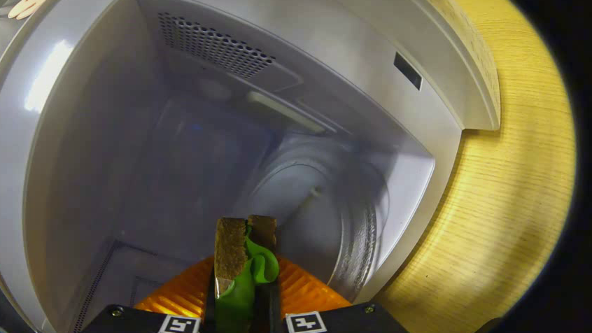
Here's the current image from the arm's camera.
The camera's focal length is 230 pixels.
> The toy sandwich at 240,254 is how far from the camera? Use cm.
10.2 centimeters
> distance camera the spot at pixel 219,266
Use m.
0.096 meters
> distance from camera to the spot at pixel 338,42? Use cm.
9.0 centimeters
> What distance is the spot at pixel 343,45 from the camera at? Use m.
0.092 meters
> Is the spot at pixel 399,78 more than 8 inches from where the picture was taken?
no
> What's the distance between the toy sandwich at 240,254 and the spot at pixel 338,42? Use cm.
12.5 centimeters
